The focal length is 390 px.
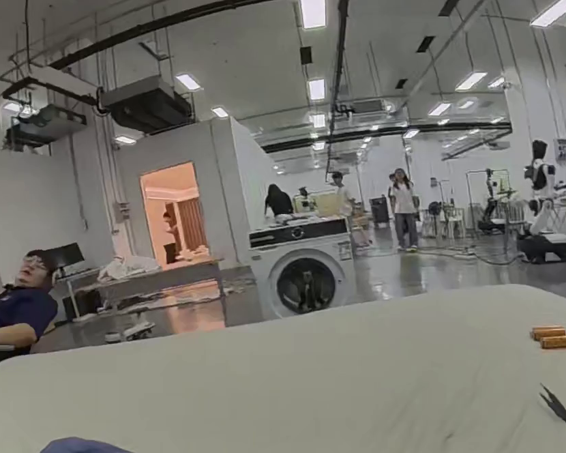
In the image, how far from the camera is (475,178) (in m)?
7.775

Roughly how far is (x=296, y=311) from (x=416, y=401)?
6.112 ft

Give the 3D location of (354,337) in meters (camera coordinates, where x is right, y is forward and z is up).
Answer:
(0.171, 0.884, -0.259)

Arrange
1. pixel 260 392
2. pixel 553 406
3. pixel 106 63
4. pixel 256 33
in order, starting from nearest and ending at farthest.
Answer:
pixel 553 406 → pixel 260 392 → pixel 106 63 → pixel 256 33

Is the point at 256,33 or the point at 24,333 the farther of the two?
the point at 256,33

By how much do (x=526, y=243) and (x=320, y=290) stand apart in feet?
11.097

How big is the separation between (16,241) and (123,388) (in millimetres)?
5960

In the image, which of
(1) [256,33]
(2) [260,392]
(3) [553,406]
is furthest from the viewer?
(1) [256,33]

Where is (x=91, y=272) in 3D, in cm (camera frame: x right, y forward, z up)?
(-336.8, 629.0, -65.6)

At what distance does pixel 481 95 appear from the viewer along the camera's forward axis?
809.5 centimetres

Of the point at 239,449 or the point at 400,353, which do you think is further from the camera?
the point at 400,353

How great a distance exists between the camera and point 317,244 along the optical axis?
7.435ft

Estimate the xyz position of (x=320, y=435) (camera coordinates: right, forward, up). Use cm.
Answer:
(5.3, 47.5, -28.4)

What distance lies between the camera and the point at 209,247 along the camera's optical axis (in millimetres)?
7419

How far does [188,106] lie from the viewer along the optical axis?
7251mm

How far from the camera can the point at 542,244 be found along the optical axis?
4.116 metres

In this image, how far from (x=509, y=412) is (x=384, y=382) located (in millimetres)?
229

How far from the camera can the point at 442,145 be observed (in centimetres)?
815.0

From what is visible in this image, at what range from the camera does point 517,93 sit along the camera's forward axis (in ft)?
20.444

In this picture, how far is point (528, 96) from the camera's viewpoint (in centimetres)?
605.8

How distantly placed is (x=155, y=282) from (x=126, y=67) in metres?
7.290

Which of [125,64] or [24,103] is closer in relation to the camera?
[24,103]

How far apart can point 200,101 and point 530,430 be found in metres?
9.924
